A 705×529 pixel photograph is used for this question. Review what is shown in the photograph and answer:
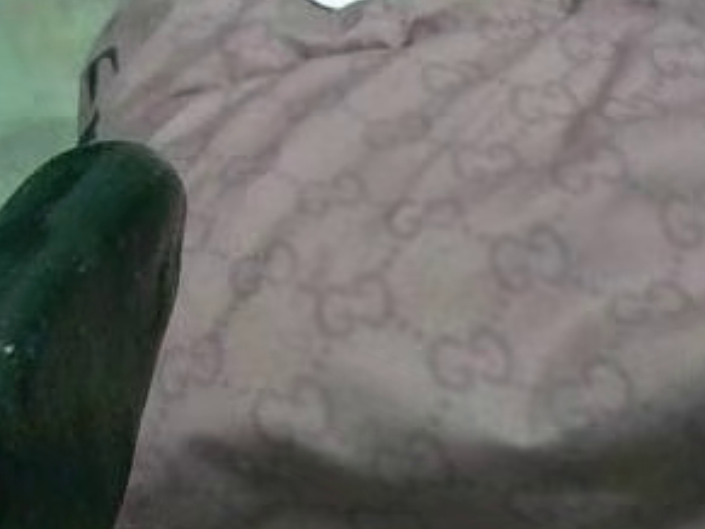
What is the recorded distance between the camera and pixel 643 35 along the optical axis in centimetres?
24.6

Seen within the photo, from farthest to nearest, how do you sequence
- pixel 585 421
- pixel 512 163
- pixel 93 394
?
1. pixel 512 163
2. pixel 585 421
3. pixel 93 394

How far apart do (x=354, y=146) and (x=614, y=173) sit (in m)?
0.062

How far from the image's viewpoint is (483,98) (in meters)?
0.238

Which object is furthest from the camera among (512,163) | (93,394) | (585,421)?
(512,163)

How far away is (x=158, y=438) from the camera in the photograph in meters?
0.207

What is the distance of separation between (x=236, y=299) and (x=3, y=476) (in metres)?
0.149

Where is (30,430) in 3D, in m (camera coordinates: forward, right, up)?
(0.068, -0.021, -0.011)

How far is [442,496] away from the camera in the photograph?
19.2 centimetres

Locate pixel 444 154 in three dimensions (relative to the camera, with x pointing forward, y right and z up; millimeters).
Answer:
(227, 21, 26)

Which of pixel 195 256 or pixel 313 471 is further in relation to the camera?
pixel 195 256

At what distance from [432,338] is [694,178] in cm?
6.6

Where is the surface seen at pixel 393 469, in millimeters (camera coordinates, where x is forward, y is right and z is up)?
(191, 8, -38)

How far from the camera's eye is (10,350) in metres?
0.067

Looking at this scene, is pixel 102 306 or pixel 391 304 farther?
pixel 391 304

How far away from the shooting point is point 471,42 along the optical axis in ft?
0.843

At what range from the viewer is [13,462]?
6.6 centimetres

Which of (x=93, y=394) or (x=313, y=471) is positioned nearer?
(x=93, y=394)

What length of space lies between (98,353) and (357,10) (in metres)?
0.217

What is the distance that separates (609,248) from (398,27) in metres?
0.105

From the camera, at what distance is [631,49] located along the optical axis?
24.2 cm

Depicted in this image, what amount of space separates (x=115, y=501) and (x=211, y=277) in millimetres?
131

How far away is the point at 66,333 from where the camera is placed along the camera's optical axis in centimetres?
7.3
